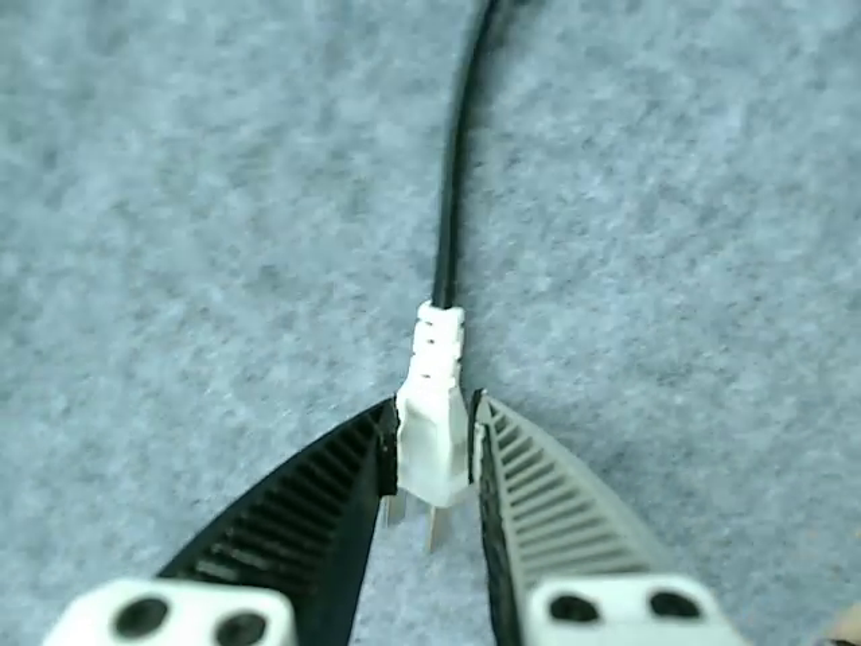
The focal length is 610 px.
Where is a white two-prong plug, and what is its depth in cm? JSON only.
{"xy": [435, 425], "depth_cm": 12.4}
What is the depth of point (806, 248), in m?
0.12
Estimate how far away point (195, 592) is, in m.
0.07
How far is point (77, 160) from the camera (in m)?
0.11
